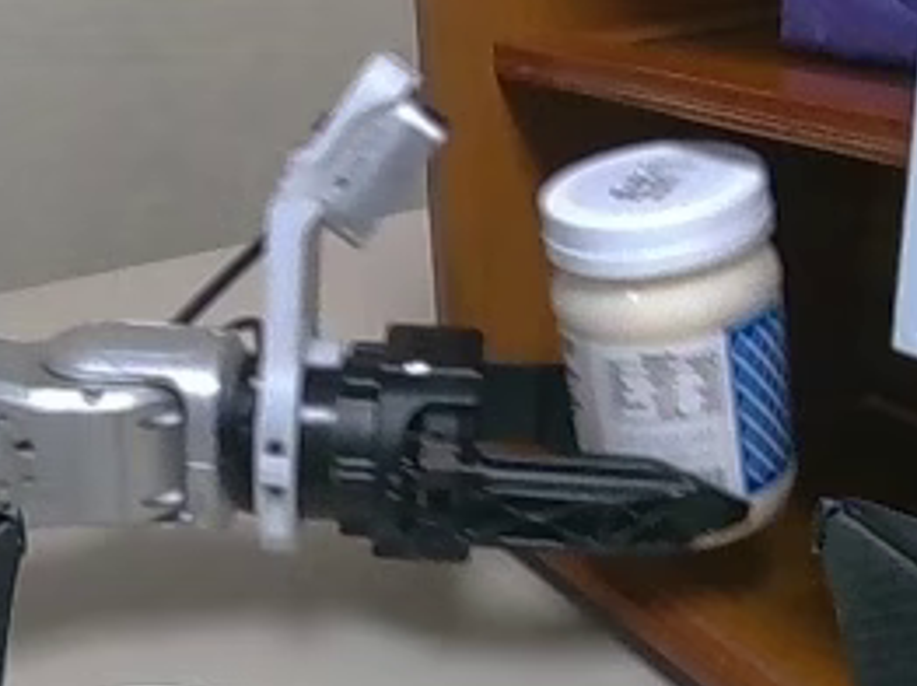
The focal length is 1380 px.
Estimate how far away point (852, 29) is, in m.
0.32
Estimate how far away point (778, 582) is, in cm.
38.4
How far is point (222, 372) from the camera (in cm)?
36.0
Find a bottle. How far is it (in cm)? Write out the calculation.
Pixel: (659, 229)
Endpoints: (564, 361), (782, 330)
Span in the image = √((782 − 564)² + (361 − 330)²) = 220 px
True span ≈ 5.4 cm
Distance = focal length × true span ÷ span in the image = 1380 × 5.4 ÷ 220 = 33.9 cm
